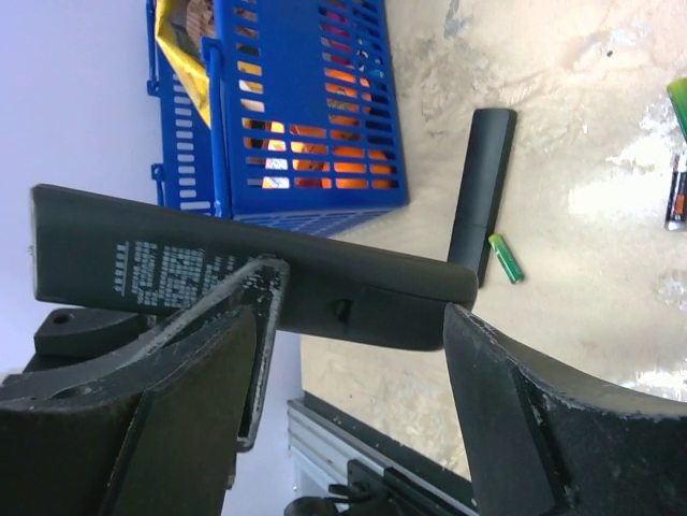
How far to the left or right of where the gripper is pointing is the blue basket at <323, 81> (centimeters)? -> It's 2.5 cm left.
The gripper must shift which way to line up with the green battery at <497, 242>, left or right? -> Right, that's it.
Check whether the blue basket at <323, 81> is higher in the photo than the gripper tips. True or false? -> True.
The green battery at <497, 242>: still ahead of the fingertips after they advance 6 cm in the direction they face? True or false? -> True.
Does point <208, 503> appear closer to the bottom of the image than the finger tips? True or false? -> True.
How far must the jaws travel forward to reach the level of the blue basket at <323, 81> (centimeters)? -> Around 29.7 cm forward.
